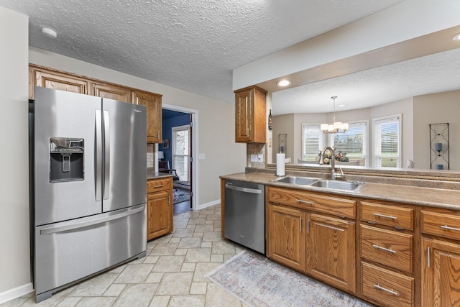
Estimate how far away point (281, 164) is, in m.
2.582
